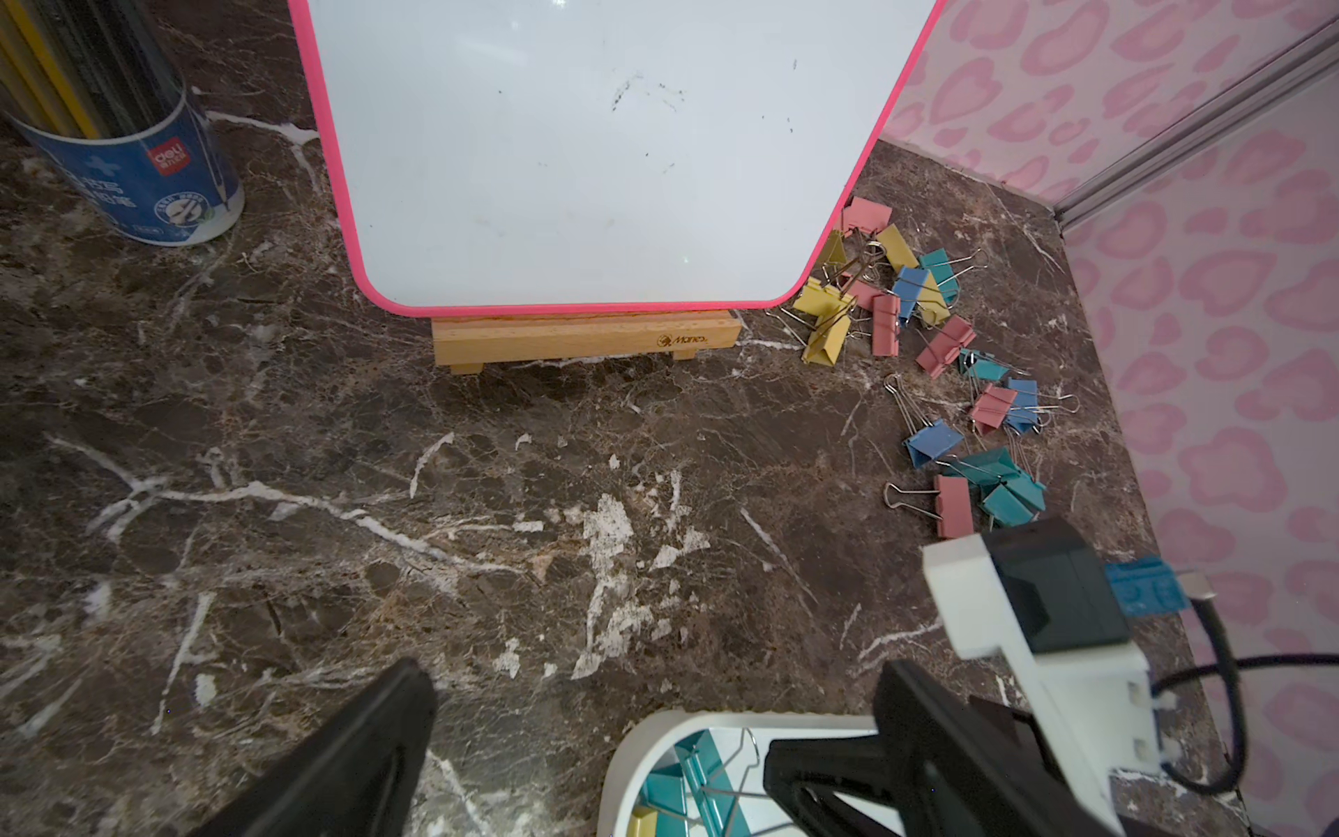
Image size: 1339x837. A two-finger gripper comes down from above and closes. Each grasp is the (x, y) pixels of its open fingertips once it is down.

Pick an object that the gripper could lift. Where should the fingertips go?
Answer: [[902, 460], [943, 414]]

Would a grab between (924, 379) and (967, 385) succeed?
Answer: No

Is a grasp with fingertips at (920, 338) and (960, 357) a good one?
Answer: Yes

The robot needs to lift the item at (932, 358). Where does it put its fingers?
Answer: [[917, 331], [962, 367]]

